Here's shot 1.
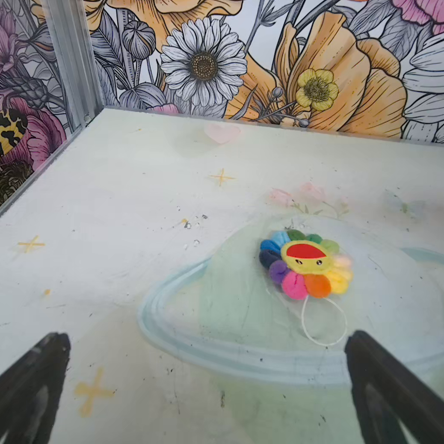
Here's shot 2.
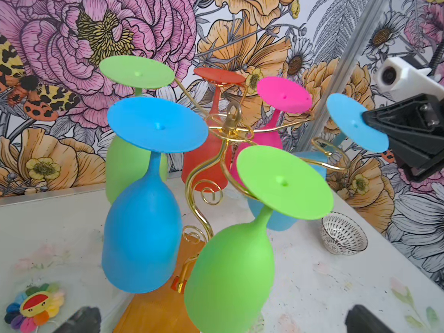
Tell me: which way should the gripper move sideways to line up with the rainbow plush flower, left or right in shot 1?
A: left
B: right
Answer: B
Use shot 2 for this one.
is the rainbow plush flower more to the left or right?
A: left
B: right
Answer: A
